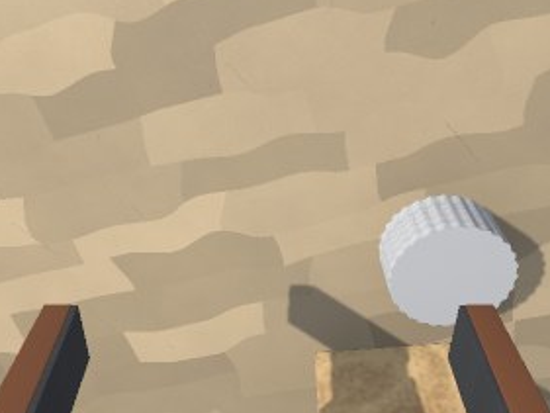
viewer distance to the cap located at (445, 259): 7 in
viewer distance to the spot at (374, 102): 7 in
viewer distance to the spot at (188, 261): 8 in
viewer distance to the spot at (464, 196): 8 in
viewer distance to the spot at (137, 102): 7 in
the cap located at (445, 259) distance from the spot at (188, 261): 4 in
